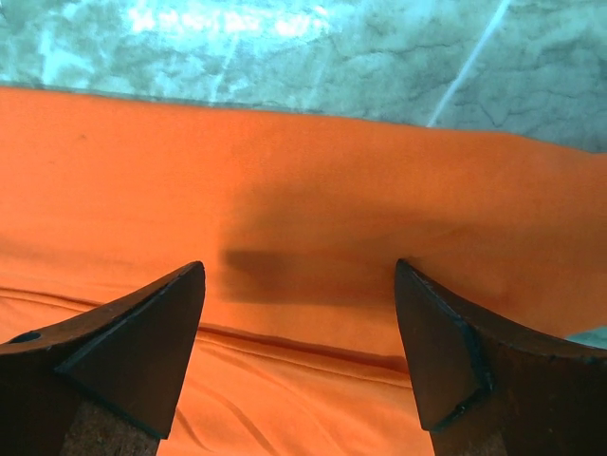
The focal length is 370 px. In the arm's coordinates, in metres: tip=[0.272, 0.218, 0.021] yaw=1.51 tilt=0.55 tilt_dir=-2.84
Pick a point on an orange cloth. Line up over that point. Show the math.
Orange cloth: at (300, 209)
Going straight down, the gripper lands at: (303, 262)
Offset right in the picture ~ -0.001 m
Offset up in the picture ~ 0.023 m
Picture right, in the arm's axes = (cos(yaw), sin(yaw)) = (cos(1.51), sin(1.51)) = (0.061, 0.998)
Picture up, in the arm's axes = (-sin(yaw), cos(yaw)) = (-0.998, 0.061)
Move = offset right * picture right + offset up * picture up = -0.001 * (0.061, 0.998) + 0.023 * (-0.998, 0.061) = (-0.023, 0.000) m
Target = tip + move = (0.272, 0.218) + (-0.023, 0.000) = (0.249, 0.218) m
Length of the move = sqrt((-0.023)**2 + 0.000**2) = 0.023 m
Lined up before moving (within 0.02 m)? 0.023 >= 0.02, so no
